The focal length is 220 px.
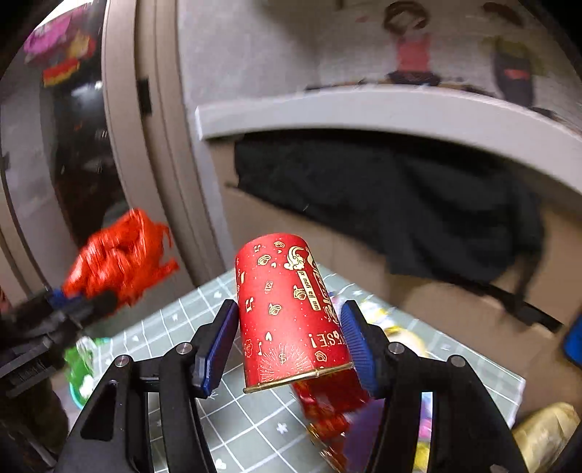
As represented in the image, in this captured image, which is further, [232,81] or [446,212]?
[232,81]

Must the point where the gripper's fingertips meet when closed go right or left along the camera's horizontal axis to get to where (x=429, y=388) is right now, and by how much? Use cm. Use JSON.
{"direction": "right", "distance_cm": 5.1}

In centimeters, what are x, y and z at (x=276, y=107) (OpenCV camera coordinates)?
(-2.3, -24.2, 33.6)

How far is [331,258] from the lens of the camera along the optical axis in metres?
0.448

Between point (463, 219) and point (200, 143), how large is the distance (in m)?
0.732

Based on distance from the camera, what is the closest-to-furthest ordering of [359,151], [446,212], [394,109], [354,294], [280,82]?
[394,109] → [446,212] → [359,151] → [354,294] → [280,82]

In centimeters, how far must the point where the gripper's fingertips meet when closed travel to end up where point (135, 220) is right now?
14.9

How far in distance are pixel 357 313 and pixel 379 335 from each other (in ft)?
0.061

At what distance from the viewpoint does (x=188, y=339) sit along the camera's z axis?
0.338 meters

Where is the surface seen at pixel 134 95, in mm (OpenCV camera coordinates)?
(-474, -461, 439)

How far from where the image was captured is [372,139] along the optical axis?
0.260 metres

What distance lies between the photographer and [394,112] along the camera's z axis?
200 mm

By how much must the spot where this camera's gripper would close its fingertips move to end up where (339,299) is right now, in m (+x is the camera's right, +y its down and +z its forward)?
(0.088, 0.058, 0.253)

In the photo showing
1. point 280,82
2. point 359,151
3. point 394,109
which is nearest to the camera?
point 394,109

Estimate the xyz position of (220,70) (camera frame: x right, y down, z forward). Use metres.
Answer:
(-0.236, -0.600, 0.561)

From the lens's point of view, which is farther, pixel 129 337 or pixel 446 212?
pixel 129 337

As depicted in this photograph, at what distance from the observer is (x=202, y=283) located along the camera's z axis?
90.2 centimetres

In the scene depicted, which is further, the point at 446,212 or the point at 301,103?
the point at 301,103

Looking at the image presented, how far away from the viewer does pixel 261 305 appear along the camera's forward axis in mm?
104

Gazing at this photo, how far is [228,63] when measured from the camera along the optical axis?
56.4 cm

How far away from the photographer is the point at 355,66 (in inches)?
26.51

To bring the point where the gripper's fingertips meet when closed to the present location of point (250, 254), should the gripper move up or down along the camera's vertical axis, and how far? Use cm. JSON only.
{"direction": "up", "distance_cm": 3.2}

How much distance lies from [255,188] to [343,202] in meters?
0.270

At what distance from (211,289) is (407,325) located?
0.379m

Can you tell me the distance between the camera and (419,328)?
0.301 m

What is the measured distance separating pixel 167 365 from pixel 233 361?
0.904 ft

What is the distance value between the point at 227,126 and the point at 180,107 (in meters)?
0.234
